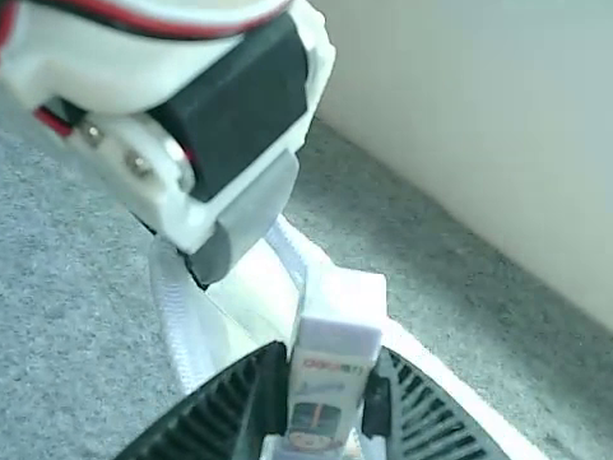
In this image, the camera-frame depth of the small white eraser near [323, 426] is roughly 13.4 centimeters.
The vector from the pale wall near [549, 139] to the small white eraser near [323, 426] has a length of 37.3 centimeters.
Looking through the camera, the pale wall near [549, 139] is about 43.7 centimeters away.
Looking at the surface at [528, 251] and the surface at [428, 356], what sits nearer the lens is the surface at [428, 356].
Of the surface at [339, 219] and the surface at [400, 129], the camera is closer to the surface at [339, 219].
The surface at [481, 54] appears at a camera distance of 45.9 centimeters.
